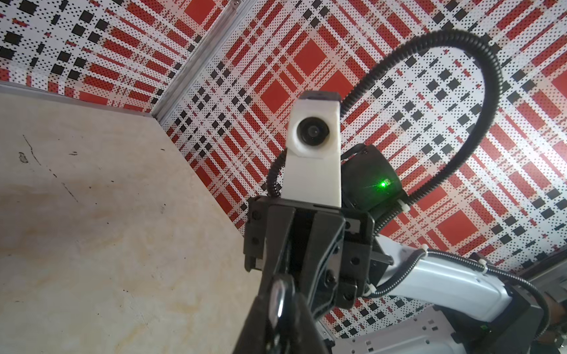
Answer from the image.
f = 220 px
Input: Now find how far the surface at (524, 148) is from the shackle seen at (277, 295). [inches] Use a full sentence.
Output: The vector from the shackle seen at (277, 295) to the surface at (524, 148) has a length of 29.5 inches.
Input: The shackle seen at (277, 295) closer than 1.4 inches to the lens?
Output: Nope.
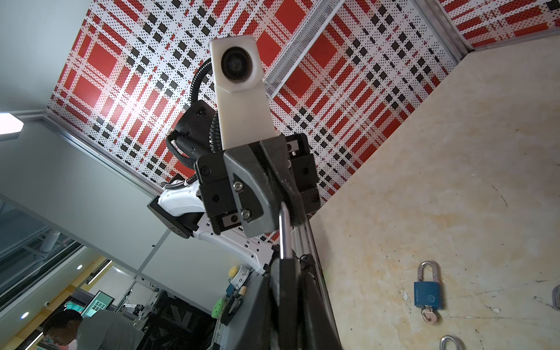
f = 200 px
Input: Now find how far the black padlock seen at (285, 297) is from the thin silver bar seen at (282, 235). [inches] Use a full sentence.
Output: The vector from the thin silver bar seen at (282, 235) to the black padlock seen at (285, 297) has a length of 0.9 inches.
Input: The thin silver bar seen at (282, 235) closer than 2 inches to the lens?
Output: Nope.
